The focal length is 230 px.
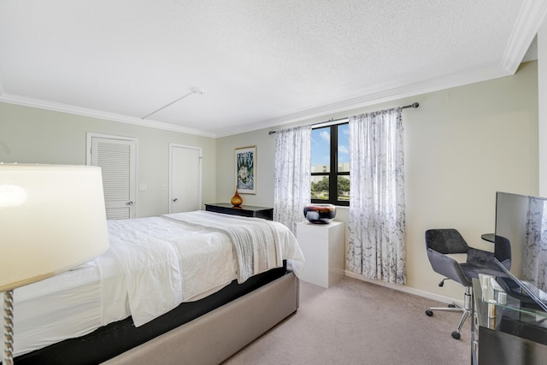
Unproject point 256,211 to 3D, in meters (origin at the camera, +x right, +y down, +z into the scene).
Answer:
(-0.30, 0.52, 4.15)

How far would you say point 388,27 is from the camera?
1.84 metres

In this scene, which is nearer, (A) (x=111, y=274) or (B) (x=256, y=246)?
(A) (x=111, y=274)

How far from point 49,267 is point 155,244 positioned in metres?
1.23

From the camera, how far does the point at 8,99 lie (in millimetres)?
3172

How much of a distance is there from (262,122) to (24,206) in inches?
168

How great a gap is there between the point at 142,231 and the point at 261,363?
1.57 meters

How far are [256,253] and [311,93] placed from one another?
228 centimetres

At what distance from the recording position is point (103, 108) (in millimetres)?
3771

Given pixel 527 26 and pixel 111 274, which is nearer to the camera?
pixel 111 274

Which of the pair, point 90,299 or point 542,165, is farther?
point 542,165

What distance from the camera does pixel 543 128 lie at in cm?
165

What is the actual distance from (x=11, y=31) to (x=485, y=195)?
4.62 m

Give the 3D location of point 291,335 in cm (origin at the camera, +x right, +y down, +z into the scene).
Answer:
(17, 140, 211)

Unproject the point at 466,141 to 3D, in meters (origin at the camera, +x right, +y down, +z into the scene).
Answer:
(2.17, -0.46, 2.61)

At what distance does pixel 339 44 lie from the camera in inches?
80.5

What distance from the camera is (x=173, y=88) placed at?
299cm

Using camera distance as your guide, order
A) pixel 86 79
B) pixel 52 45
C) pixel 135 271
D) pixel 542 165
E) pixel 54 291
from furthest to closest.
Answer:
pixel 86 79 > pixel 52 45 > pixel 542 165 > pixel 135 271 > pixel 54 291

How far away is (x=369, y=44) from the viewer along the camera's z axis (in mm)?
2055

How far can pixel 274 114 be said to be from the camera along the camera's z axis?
4.19 meters

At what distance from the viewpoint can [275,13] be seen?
169 cm

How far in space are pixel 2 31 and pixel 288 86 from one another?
2600mm

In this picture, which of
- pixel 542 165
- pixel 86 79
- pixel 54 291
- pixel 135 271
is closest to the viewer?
pixel 54 291
